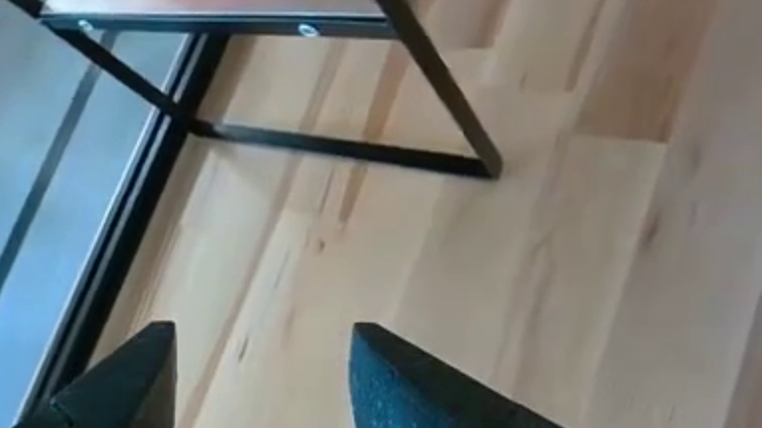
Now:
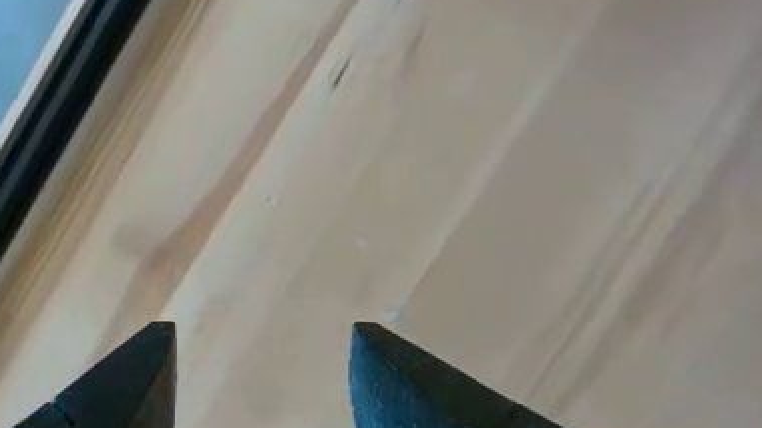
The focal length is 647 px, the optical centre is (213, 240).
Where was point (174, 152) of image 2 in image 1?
hidden
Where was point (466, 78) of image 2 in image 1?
[329, 339]
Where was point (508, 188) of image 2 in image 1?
hidden
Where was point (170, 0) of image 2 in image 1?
[123, 311]
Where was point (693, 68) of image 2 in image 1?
[480, 307]
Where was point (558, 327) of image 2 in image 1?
out of view
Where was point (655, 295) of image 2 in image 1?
out of view
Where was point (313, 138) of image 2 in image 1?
[230, 402]
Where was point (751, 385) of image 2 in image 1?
out of view
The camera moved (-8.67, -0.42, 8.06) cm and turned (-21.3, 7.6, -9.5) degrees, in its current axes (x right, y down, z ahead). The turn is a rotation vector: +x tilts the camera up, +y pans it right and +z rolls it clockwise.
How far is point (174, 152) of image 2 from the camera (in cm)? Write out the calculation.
Match in image 1: hidden, so can't triangulate
Estimated depth: about 31.2 cm
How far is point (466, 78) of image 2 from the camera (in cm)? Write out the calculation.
Match in image 1: (329, 339)
Lens distortion: small
Without the rotation = (329, 339) rotated by (21.3, -7.6, 9.5) degrees = (244, 107)
Disparity in x = 244 - 466 = -222 px
Pixels from centre = 244 - 213 = 31 px
Depth = (focal length * move right - pixels from centre * move ahead) / disparity = (647 * (-8.67) - 31 * 8.06) / (-222) = (-5609.49 - 249.86) / (-222) = -5859.35 / (-222) = 26.4 cm
